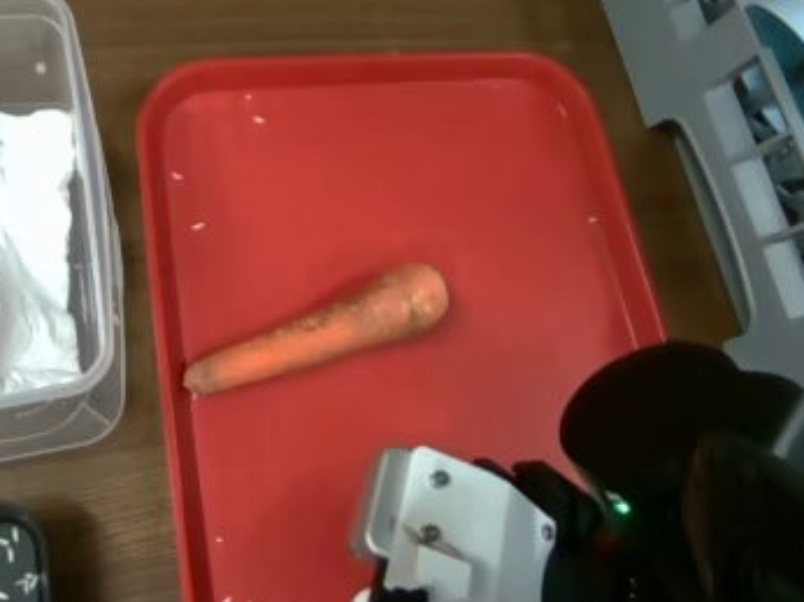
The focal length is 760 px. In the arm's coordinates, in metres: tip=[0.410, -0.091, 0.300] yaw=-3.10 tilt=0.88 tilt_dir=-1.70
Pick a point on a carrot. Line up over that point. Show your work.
Carrot: at (400, 305)
Going straight down, the gripper lands at: (192, 506)
Offset right in the picture ≈ 0.098 m
Offset up in the picture ≈ 0.100 m
Picture right, in the arm's axes = (cos(yaw), sin(yaw)) = (cos(-3.10), sin(-3.10)) = (-0.999, -0.042)
Picture up, in the arm's axes = (-sin(yaw), cos(yaw)) = (0.042, -0.999)
Move = offset right × picture right + offset up × picture up = 0.098 × (-0.999, -0.042) + 0.100 × (0.042, -0.999) = (-0.094, -0.104) m
New position = tip + move = (0.410, -0.091) + (-0.094, -0.104) = (0.316, -0.195) m
Distance to move = √((-0.094)² + (-0.104)²) = 0.140 m
Already lined up (within 0.02 m)? 0.140 ≥ 0.02, so no
